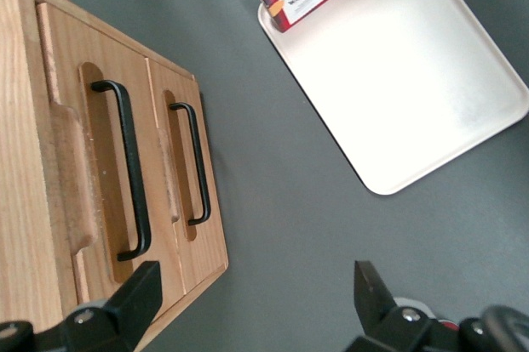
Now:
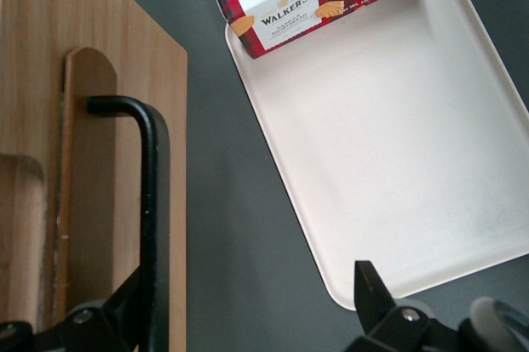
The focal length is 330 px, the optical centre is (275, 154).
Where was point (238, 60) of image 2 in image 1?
[272, 35]
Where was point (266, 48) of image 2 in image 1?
[291, 22]
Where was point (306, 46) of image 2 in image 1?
[319, 16]
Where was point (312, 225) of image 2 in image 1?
[346, 143]
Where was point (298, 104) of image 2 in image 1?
[321, 58]
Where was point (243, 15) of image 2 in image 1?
[277, 0]
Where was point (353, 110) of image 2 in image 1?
[361, 56]
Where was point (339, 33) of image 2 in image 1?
[341, 2]
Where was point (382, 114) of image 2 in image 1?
[382, 54]
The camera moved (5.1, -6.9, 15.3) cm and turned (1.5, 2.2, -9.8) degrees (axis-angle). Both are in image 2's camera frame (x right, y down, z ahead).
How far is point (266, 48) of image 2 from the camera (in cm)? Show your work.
Same point in image 1: (291, 22)
Lens distortion: small
Corrected for the turn = (291, 22) rotated by (-1.5, -2.2, 9.8) degrees = (300, 36)
Parallax in x = 300 − 266 = 34 px
Pixels from centre = 300 − 275 = 25 px
Depth = (focal length × move right − pixels from centre × move ahead) / parallax = (330 × 5.1 − 25 × 15.3) / 34 = (1683 − 382.5) / 34 = 1300.5 / 34 = 38.2 cm
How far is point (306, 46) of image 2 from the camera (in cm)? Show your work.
Same point in image 1: (319, 16)
Lens distortion: small
Corrected for the turn = (319, 16) rotated by (-1.5, -2.2, 9.8) degrees = (328, 35)
Parallax in x = 328 − 306 = 22 px
Pixels from centre = 328 − 275 = 53 px
Depth = (focal length × move right − pixels from centre × move ahead) / parallax = (330 × 5.1 − 53 × 15.3) / 22 = (1683 − 810.9) / 22 = 872.1 / 22 = 39.6 cm
